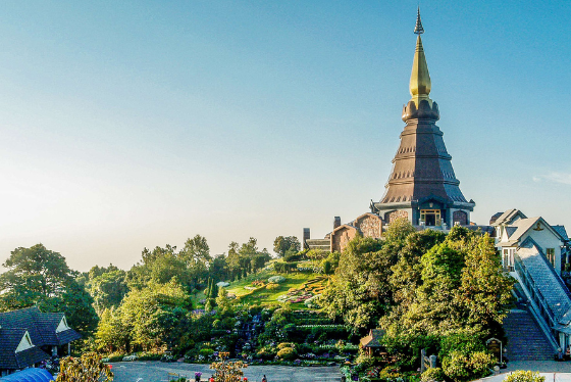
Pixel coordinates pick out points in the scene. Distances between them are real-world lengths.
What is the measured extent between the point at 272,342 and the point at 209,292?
1605cm

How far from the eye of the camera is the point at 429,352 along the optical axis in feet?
89.4

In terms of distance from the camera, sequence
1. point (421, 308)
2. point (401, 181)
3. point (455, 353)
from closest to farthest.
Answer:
1. point (455, 353)
2. point (421, 308)
3. point (401, 181)

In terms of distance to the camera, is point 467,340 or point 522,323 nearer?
point 467,340

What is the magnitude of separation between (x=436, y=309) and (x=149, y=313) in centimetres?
2042

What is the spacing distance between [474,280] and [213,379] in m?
17.2

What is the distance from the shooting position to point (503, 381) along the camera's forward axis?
1922 cm

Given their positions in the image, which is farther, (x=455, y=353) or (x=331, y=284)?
(x=331, y=284)

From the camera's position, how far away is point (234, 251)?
218 ft

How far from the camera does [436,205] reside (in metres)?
54.7

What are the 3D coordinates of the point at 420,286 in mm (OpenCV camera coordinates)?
(8399, 5931, 31558)

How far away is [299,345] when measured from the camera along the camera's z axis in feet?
113

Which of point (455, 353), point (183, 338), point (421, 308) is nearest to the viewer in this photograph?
point (455, 353)

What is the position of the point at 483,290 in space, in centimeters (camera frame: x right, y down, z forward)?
(1071, 537, 2729)

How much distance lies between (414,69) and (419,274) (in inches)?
1392

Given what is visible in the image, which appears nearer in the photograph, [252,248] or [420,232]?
[420,232]

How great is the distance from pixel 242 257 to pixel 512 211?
3293 cm

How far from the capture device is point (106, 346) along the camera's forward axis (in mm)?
37382

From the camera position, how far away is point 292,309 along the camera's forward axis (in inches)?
1576

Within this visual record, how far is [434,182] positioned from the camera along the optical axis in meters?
56.0

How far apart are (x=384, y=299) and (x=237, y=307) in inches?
546

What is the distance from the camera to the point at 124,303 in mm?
40485

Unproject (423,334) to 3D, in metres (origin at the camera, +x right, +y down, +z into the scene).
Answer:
(7.71, 8.00, 28.20)
